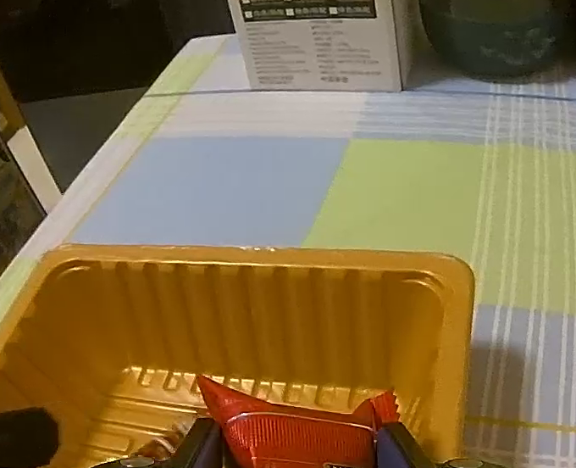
depth of pixel <207, 182> relative to pixel <41, 370>, how much more
=> The gap is 165 mm.
How far from the camera would you say pixel <16, 436> is?
=> Approximately 171 mm.
Can you tell if pixel <108, 47> is more than 2000 mm away from the camera? True or false?
=> False
Find the depth of pixel <256, 107>.
=> Roughly 519 mm.
dist pixel <207, 182> to pixel <556, 261>?
=> 245 mm or so.
Estimate the distance that separates pixel <16, 436> and pixel <108, 47>.
=> That's roughly 714 mm.
Let me know the depth of pixel <556, 261>.
=> That's 333 mm.
Compute the depth of pixel <513, 357> in camera coordinates.
=> Estimated at 293 mm.
